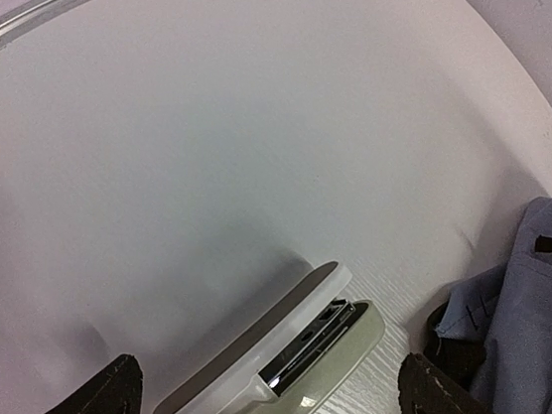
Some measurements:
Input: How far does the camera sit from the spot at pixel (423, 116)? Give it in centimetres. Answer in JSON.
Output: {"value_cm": 25.2}
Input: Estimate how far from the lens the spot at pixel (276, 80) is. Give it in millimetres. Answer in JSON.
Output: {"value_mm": 200}
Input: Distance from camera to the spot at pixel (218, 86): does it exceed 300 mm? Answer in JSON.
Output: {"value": false}
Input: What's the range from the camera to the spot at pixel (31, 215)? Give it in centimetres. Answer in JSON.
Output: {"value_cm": 12.1}
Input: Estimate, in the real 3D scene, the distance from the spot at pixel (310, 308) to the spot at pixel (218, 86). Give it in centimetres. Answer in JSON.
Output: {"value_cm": 12.9}
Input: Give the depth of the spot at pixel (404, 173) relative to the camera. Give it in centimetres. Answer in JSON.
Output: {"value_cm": 21.8}
